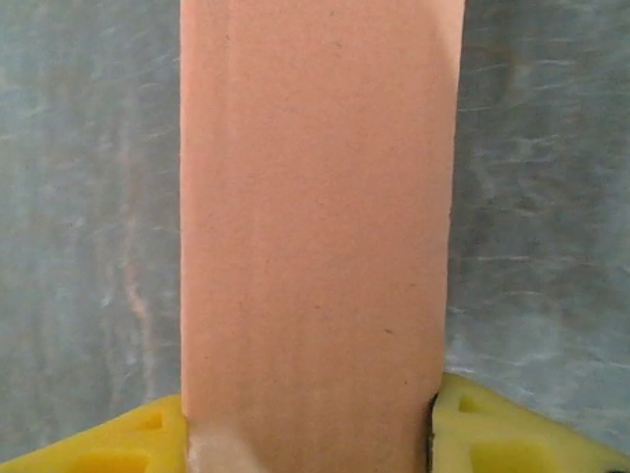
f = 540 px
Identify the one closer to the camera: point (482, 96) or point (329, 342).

point (329, 342)

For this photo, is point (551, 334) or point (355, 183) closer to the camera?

point (355, 183)

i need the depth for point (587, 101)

5.6 inches, roughly.

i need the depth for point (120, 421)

3.1 inches, roughly.

